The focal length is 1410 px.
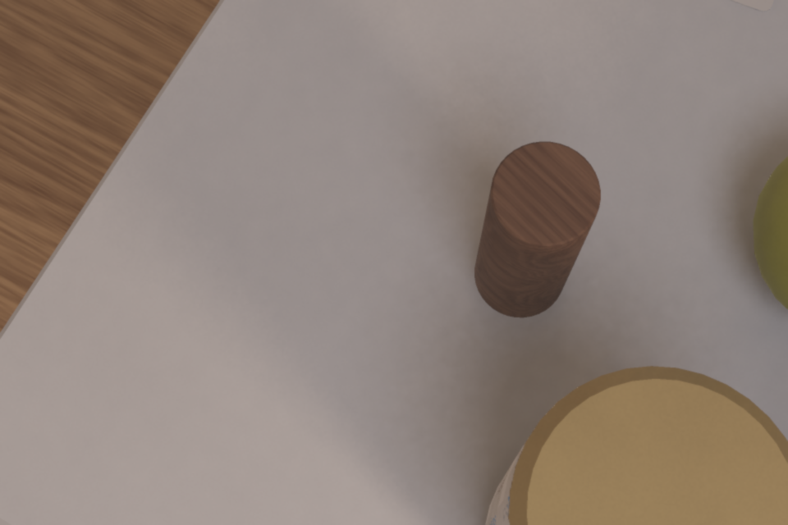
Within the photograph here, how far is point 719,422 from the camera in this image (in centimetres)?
34.6

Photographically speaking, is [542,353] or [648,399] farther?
[542,353]

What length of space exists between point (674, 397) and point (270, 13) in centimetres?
22.1

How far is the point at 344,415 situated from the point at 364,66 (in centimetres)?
12.2

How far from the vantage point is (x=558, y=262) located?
0.40 meters

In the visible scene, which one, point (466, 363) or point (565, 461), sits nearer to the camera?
point (565, 461)

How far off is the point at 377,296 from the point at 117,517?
0.359 ft

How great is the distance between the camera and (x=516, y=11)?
0.49 metres

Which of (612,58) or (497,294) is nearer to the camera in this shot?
(497,294)

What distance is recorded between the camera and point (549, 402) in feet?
1.50

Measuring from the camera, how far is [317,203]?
0.48 metres

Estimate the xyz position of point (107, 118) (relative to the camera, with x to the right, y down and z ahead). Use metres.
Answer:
(-0.270, -0.136, 1.335)

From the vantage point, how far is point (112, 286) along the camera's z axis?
18.47 inches

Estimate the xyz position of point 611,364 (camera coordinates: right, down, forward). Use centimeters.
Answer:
(7.1, 3.3, 46.2)

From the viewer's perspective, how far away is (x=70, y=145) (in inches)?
52.27

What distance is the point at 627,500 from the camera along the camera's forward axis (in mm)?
341

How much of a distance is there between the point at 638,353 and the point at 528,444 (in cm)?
12.5
